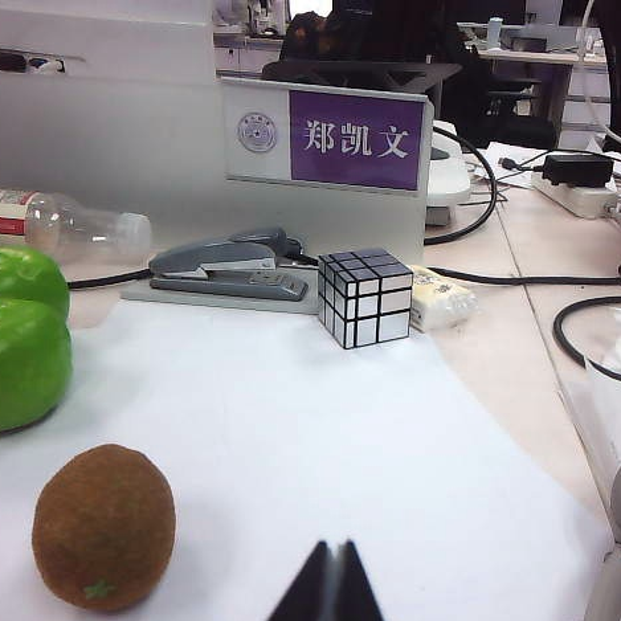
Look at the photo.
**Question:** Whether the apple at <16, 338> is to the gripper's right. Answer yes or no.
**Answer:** No.

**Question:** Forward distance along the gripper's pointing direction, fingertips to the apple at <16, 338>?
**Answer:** Roughly 8.5 in.

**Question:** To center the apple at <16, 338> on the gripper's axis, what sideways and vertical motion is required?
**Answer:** Left 8.1 in, down 4.2 in.

